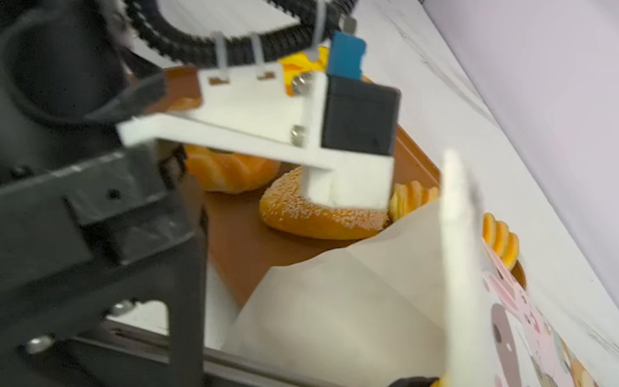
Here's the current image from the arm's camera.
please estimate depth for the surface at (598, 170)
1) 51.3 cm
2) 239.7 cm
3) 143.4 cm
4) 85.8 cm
1
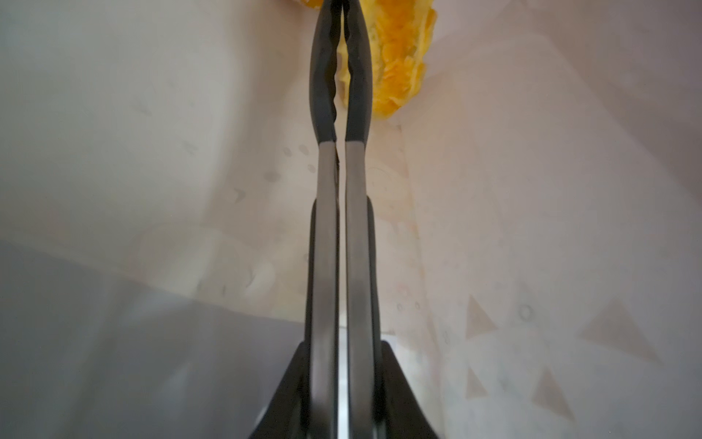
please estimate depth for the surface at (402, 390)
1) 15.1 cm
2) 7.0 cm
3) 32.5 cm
2
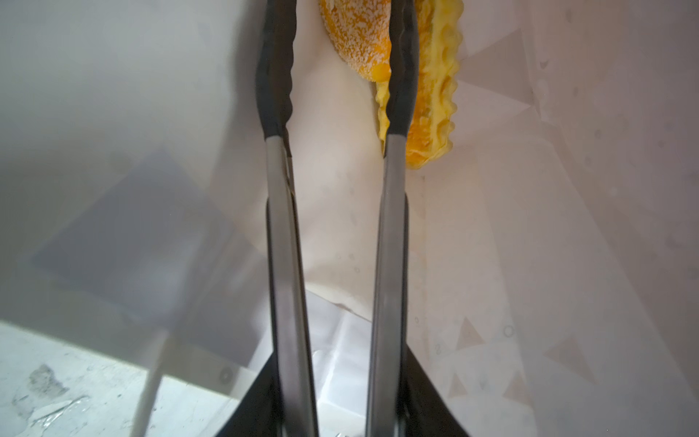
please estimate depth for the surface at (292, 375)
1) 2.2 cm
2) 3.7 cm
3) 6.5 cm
3
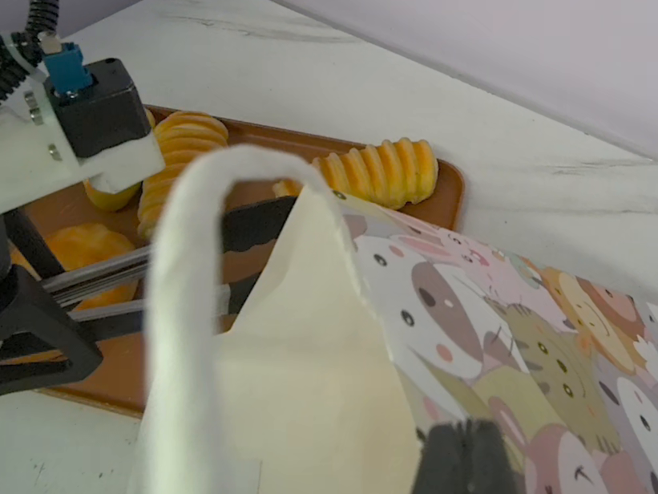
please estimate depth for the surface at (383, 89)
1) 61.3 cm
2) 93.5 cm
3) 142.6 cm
1
